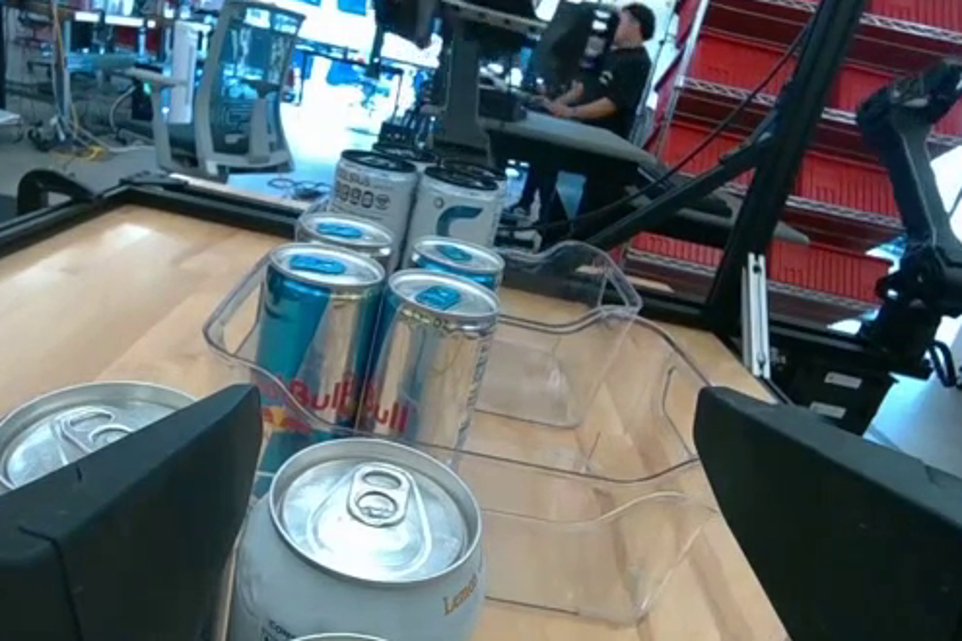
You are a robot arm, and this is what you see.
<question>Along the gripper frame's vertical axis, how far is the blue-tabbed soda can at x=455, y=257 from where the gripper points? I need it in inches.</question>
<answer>You'd move 1.4in down.</answer>
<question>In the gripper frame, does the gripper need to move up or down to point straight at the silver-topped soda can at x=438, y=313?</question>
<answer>The gripper should go down.</answer>
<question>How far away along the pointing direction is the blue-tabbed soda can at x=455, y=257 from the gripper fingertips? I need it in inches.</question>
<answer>The blue-tabbed soda can at x=455, y=257: 9.1in.</answer>
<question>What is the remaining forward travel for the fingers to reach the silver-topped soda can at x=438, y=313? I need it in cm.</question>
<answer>Around 15.9cm to go.</answer>
